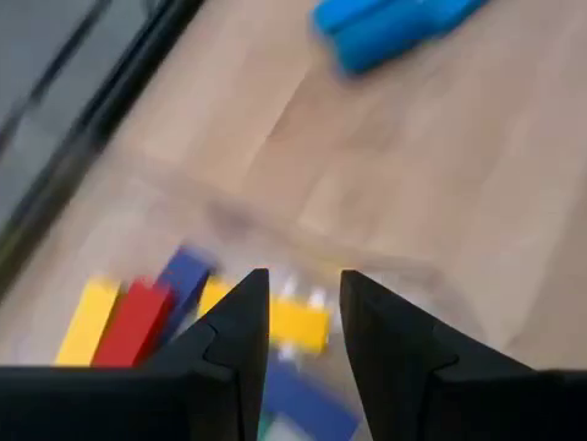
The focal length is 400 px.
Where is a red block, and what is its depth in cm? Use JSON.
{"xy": [144, 306], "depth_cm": 22.3}
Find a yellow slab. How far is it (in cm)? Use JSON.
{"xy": [100, 292], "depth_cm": 24.6}
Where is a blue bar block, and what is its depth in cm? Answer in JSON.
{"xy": [296, 398], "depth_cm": 20.6}
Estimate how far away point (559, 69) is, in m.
0.254
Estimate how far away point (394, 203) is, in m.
0.247
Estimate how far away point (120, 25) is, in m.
0.322
